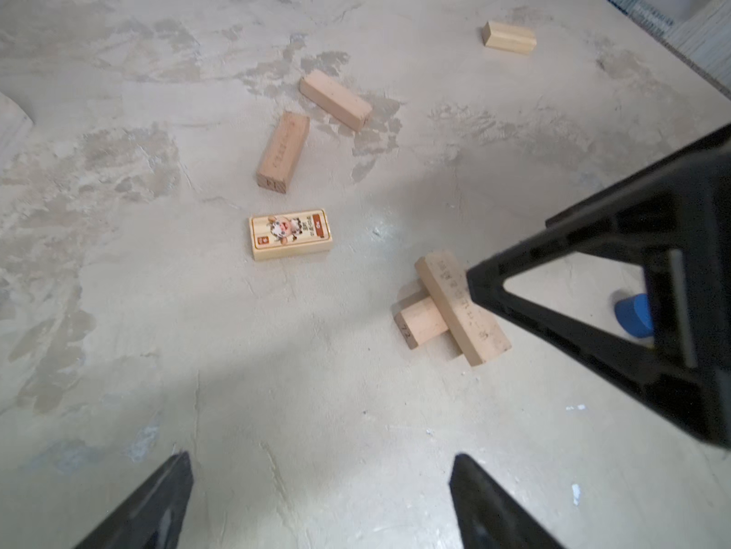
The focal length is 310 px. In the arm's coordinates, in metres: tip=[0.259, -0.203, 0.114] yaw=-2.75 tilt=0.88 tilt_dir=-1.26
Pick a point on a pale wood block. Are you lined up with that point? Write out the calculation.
Pale wood block: at (319, 86)
Where the gripper would land if it went straight down: (302, 424)
Gap right in the image: about 0.012 m
Gap up in the image: about 0.278 m
Image right, in the arm's axes = (cos(yaw), sin(yaw)) = (cos(-2.75), sin(-2.75)) = (-0.924, -0.382)
Image up, in the arm's axes = (-sin(yaw), cos(yaw)) = (0.382, -0.924)
Move = gap right * image right + gap up * image up = 0.012 * (-0.924, -0.382) + 0.278 * (0.382, -0.924) = (0.095, -0.261) m
Goal = tip + move = (0.259, -0.203) + (0.095, -0.261) = (0.354, -0.464) m
Length of the move = sqrt(0.095^2 + (-0.261)^2) = 0.278 m
Lined up (within 0.02 m)? 0.278 >= 0.02, so no
